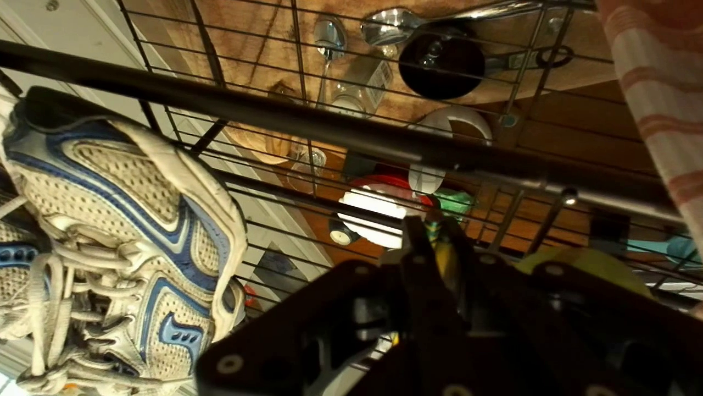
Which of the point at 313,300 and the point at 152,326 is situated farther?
the point at 152,326

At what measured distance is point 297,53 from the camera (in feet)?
1.634

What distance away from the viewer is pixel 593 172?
152 millimetres

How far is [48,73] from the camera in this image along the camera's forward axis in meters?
0.203

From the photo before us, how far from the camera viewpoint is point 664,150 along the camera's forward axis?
0.144 m

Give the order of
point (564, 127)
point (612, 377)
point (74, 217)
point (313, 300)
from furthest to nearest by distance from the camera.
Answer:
point (564, 127) > point (74, 217) > point (313, 300) > point (612, 377)

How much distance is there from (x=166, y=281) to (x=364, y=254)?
22.68 inches

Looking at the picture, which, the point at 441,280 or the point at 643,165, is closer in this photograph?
the point at 441,280

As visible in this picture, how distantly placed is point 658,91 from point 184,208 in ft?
0.697

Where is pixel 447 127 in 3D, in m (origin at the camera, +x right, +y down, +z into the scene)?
(0.116, -0.090, 0.504)

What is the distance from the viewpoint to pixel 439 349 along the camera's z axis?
0.263 feet

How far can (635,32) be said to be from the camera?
18.5 cm

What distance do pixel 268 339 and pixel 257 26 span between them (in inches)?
19.49

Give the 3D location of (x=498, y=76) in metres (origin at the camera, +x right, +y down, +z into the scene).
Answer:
(0.155, -0.133, 0.434)

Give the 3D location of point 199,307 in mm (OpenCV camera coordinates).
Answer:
(-100, 69, 261)

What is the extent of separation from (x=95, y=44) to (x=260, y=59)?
4.662 ft

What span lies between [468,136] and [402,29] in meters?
0.157

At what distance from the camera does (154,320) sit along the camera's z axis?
0.803ft

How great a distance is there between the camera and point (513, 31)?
1.348ft

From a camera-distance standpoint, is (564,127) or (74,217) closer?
(74,217)

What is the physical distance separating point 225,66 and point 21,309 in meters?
0.397

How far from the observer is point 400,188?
1.747ft

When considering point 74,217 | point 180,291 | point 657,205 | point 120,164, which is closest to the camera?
point 657,205
